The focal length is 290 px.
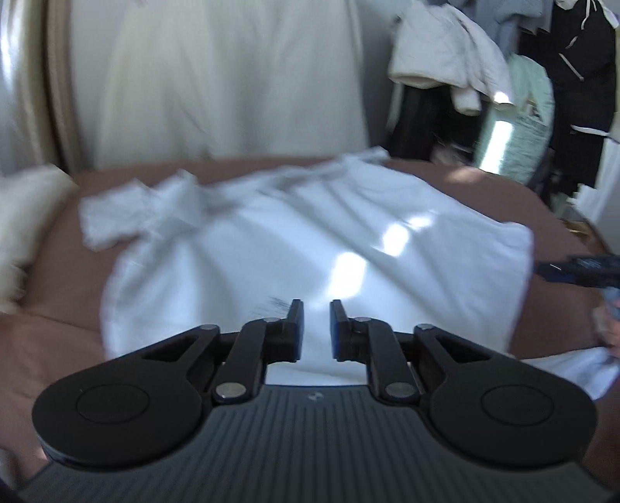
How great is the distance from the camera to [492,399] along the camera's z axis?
0.052 m

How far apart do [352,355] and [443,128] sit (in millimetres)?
1155

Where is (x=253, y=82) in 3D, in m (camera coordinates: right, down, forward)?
(-0.170, -0.465, 0.705)

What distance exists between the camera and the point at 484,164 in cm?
101.1

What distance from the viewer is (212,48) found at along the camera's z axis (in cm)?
60.8

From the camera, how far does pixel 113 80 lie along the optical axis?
0.610 metres

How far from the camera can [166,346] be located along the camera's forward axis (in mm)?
80

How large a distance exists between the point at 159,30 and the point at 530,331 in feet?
3.534

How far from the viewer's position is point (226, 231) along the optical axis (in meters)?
0.413

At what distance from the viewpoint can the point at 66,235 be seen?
38.4 cm

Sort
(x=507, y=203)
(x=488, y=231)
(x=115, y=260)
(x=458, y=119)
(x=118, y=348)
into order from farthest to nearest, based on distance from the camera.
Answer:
(x=458, y=119) → (x=507, y=203) → (x=488, y=231) → (x=115, y=260) → (x=118, y=348)

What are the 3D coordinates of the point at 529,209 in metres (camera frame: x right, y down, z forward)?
(0.597, -0.109, 0.642)

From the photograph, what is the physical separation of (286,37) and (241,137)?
1.080ft

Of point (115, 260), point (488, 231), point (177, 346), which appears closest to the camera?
point (177, 346)

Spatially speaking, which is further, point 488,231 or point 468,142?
point 468,142

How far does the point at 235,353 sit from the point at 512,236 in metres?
0.596

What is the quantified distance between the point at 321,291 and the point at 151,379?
0.994ft

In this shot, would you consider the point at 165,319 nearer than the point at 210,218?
Yes

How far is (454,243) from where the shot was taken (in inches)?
18.57

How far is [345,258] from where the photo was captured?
0.408m

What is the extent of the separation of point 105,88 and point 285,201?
737mm

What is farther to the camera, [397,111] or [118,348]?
[397,111]

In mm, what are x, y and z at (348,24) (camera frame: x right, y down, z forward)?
(103, -681, 685)
